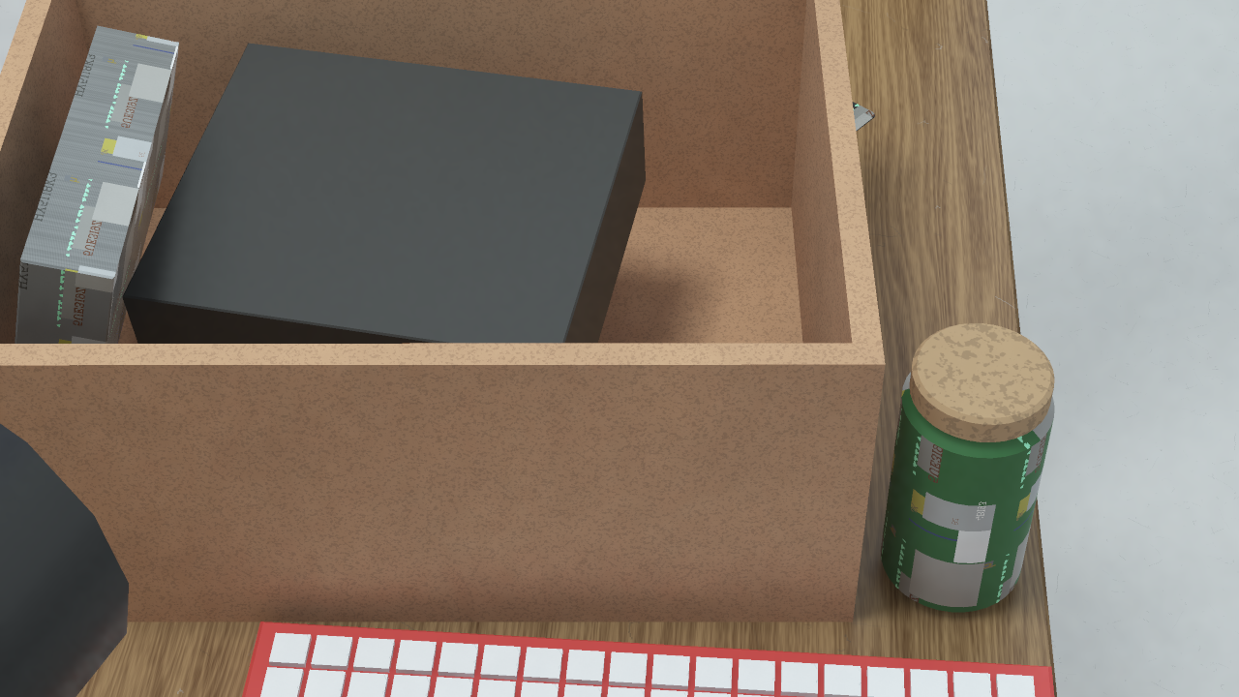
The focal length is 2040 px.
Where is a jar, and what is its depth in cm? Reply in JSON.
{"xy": [967, 466], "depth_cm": 87.0}
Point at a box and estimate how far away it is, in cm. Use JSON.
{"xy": [394, 208], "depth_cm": 94.3}
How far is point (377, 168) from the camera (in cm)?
96.0
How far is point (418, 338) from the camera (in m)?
0.892
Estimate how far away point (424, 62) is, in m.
1.074
